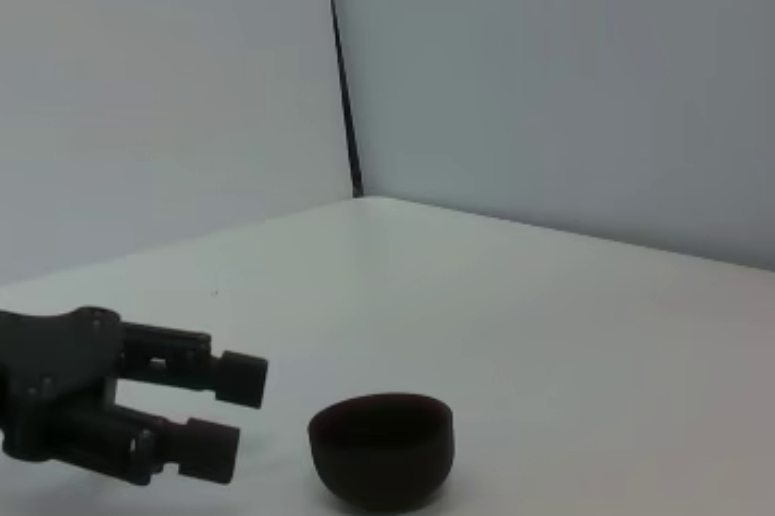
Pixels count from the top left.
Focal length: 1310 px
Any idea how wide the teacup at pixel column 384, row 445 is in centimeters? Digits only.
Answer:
4.9
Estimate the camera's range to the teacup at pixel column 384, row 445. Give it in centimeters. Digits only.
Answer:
47.8
